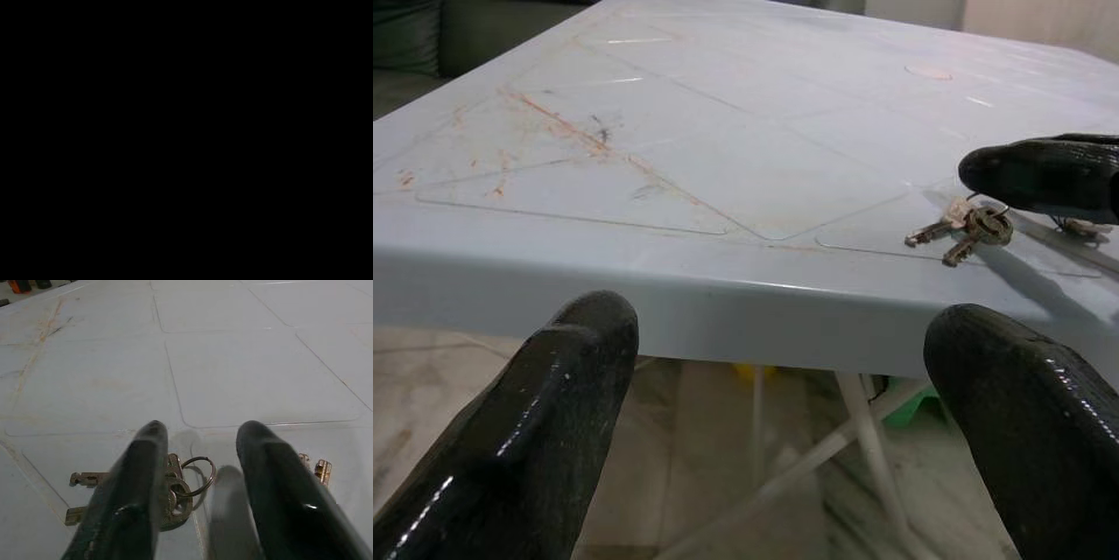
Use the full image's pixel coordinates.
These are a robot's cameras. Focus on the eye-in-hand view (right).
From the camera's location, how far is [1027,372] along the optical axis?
2.77 inches

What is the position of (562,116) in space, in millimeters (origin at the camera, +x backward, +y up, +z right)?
(-280, 97, -111)

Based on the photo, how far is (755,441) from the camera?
86.0cm

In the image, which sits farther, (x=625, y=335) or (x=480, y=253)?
(x=480, y=253)

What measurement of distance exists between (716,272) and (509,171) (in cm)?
12.0

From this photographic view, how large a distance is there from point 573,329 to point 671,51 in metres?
0.426

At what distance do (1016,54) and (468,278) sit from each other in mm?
755

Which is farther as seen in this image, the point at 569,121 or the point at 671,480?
the point at 671,480

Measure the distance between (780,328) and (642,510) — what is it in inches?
29.27

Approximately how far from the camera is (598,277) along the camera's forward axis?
0.173 meters

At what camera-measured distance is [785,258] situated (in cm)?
19.2

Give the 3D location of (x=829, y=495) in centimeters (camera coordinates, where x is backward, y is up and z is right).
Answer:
(-83.6, -39.0, 14.8)

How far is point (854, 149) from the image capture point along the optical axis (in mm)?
294

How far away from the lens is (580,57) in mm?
390

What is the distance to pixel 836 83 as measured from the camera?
41.6 centimetres

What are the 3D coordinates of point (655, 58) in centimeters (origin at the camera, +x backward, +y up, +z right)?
(-41.5, 19.7, -8.2)

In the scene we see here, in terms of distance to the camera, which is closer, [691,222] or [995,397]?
[995,397]

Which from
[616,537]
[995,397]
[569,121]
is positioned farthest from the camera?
[616,537]

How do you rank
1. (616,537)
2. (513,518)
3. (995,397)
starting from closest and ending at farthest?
(513,518) → (995,397) → (616,537)

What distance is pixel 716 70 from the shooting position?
0.403m

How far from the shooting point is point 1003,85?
0.499 m

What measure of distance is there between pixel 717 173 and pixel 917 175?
119 mm

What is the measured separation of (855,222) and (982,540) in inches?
32.95
